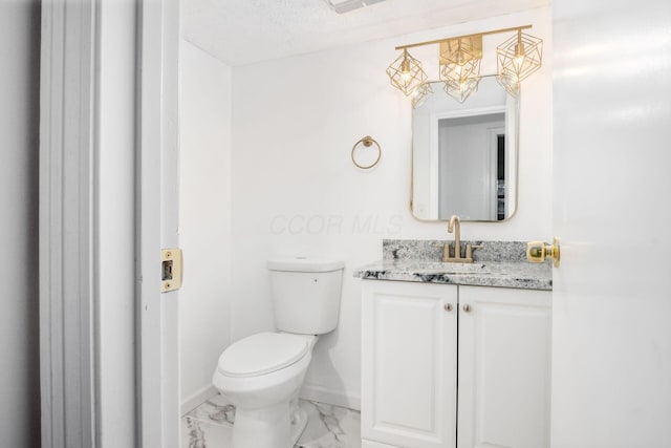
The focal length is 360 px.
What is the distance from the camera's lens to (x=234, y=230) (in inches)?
95.6

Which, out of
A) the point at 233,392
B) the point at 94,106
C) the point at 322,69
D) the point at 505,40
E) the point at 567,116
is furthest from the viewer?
the point at 322,69

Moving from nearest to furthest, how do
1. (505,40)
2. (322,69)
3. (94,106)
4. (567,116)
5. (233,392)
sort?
(94,106) → (567,116) → (233,392) → (505,40) → (322,69)

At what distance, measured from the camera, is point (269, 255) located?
7.59 ft

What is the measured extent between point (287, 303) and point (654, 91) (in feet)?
6.22

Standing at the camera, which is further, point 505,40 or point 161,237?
point 505,40

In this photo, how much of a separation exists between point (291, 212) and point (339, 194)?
0.33 meters

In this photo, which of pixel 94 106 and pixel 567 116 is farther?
pixel 567 116

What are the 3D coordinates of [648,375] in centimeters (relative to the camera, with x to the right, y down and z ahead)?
(29, 14, 33)

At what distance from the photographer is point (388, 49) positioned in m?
2.04

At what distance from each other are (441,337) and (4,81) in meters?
1.46

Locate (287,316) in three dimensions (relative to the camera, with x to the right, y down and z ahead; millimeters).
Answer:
(-273, 528, 2041)

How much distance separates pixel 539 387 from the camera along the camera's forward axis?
132 centimetres

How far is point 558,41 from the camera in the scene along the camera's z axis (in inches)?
31.9

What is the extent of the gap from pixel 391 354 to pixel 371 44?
1689 millimetres

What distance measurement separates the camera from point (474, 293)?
141 centimetres

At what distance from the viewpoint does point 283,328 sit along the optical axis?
206 centimetres

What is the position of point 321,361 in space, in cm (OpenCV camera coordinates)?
(-9, 84, 219)

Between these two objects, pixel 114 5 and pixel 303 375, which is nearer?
pixel 114 5

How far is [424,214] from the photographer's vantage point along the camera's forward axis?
1.97 m

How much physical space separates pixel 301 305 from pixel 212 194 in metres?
0.92

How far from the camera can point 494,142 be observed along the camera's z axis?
6.07 ft

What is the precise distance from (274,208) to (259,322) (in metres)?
0.76
